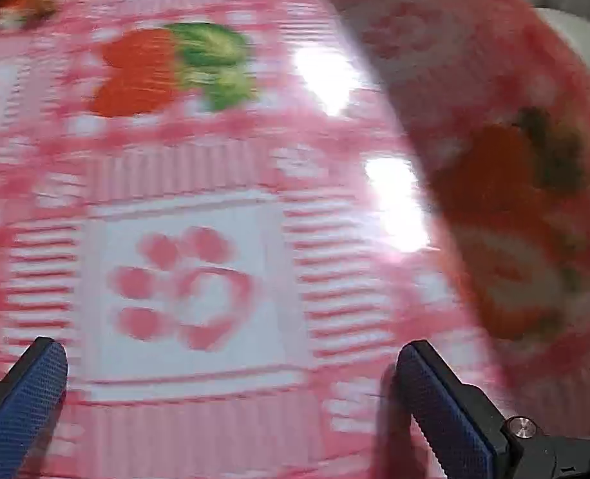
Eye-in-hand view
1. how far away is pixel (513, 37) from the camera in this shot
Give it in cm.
13.3
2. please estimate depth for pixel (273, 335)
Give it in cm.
12.1
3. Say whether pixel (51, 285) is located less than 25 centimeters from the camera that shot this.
Yes.
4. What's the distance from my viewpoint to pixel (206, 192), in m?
0.144
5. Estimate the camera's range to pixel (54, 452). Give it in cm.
9.2
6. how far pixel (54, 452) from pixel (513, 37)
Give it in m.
0.226
